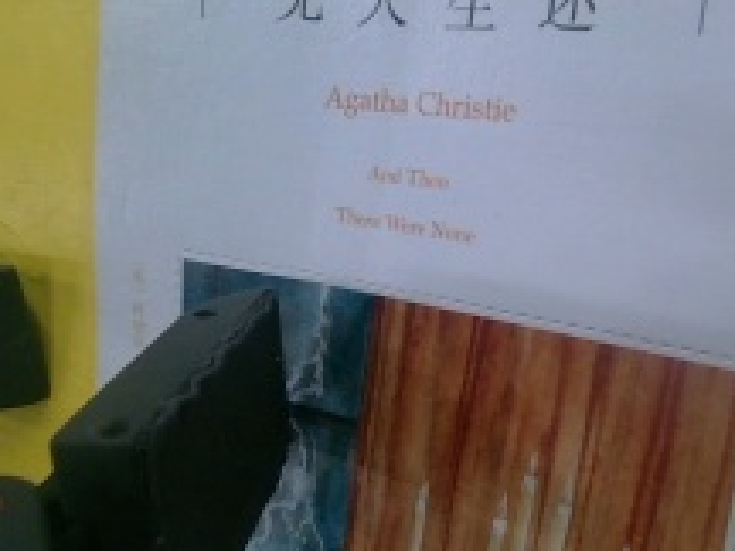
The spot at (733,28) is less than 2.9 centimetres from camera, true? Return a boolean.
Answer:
False
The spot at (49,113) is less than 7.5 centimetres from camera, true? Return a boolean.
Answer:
False
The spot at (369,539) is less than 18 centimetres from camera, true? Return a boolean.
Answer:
True
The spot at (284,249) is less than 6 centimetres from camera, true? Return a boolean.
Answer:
False
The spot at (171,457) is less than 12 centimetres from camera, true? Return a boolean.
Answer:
True
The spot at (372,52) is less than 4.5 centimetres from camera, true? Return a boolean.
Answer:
False
